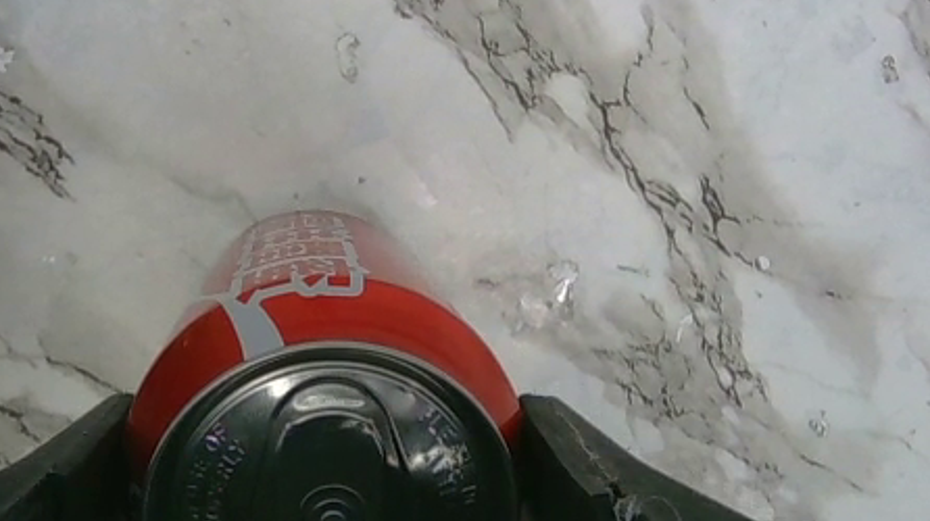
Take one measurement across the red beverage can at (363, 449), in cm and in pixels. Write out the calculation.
Real span ≈ 5.5 cm
Opposite edges: (130, 449), (509, 449)
Span in pixels = 509 − 130 = 379 px
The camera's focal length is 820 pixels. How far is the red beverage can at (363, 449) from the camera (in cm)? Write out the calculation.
Depth = focal length × real span / span in pixels = 820 × 5.5 / 379 = 11.9 cm
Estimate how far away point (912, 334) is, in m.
0.249
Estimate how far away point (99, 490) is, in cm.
11.4
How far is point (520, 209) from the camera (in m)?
0.228
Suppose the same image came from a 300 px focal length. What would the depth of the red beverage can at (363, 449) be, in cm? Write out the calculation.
Depth = focal length × real span / span in pixels = 300 × 5.5 / 379 = 4.4 cm
